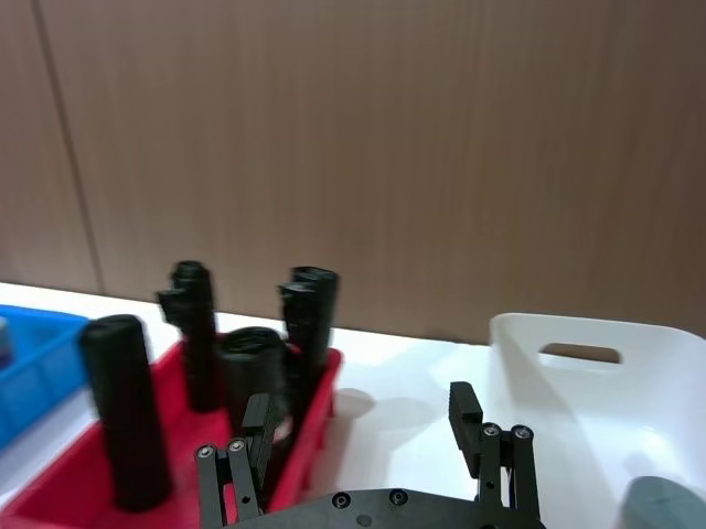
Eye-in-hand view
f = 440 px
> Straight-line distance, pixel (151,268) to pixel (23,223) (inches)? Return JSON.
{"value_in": 8.9}
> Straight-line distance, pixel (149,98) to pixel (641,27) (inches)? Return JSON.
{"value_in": 21.7}
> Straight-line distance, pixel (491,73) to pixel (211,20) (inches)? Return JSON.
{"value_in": 12.8}
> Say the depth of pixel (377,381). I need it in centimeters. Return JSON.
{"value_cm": 50.8}
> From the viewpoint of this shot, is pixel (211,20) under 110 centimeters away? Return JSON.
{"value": true}
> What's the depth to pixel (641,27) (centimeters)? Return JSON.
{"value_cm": 39.7}
